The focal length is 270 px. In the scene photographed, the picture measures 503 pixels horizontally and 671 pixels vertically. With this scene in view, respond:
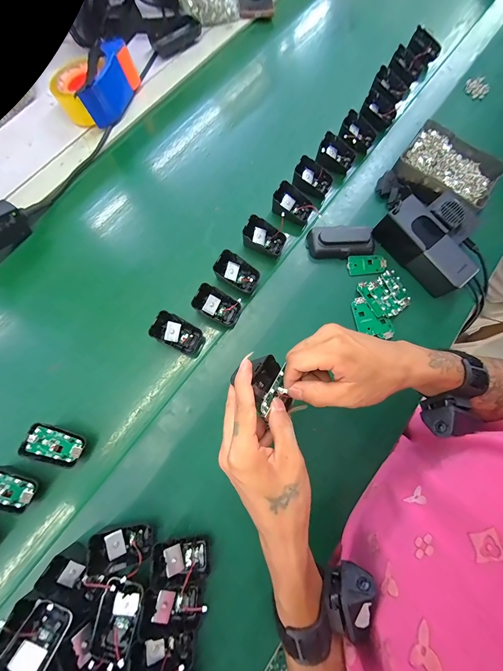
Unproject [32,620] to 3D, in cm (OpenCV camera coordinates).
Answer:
(-23.1, 30.0, 28.4)

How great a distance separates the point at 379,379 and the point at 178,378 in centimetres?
27.8

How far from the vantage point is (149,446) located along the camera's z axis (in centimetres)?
37.4

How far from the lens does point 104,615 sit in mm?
304

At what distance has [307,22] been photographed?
0.615 meters

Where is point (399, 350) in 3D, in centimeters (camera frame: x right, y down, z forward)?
(14.1, 1.5, 25.8)

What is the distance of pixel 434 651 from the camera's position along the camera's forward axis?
17.4 centimetres

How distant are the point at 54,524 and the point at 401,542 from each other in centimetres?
41.4

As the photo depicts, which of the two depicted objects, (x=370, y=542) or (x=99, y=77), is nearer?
(x=370, y=542)

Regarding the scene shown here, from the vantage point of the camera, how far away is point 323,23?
59.0cm

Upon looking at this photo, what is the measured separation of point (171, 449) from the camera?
37.0 centimetres

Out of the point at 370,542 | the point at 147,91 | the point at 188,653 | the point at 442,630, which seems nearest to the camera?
the point at 442,630

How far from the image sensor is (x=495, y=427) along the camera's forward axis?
1.034 ft

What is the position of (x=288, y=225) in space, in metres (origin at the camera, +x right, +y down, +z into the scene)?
(0.066, -0.194, 0.477)

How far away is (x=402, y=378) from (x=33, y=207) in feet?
1.973

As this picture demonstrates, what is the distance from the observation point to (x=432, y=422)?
279 mm

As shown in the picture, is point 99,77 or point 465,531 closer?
point 465,531

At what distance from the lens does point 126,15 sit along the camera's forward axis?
1.958 feet

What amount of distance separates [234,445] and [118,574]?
0.828ft

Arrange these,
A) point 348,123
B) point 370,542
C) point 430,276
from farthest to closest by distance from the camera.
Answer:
point 348,123
point 430,276
point 370,542

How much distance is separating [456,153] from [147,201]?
2.057 ft

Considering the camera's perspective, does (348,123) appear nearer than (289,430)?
No

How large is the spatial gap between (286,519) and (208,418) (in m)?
0.197
